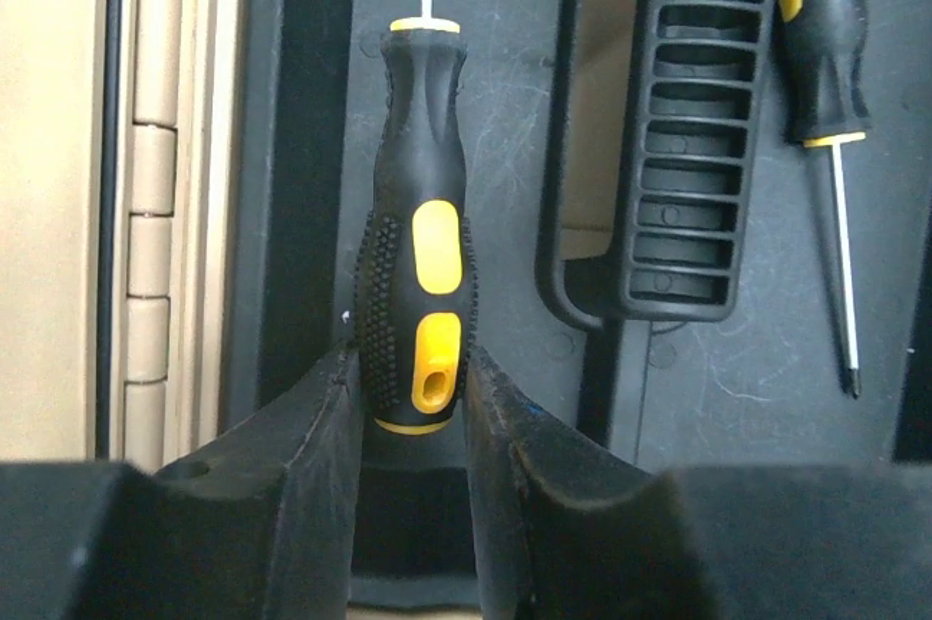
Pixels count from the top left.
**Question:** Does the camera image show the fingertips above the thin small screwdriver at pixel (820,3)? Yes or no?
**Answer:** No.

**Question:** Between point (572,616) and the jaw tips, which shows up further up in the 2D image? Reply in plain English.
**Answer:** In the 2D image, the jaw tips appear further up.

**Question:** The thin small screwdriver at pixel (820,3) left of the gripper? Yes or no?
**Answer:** no

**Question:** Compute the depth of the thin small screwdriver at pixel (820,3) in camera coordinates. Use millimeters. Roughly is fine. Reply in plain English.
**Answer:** It's about 156 millimetres away.

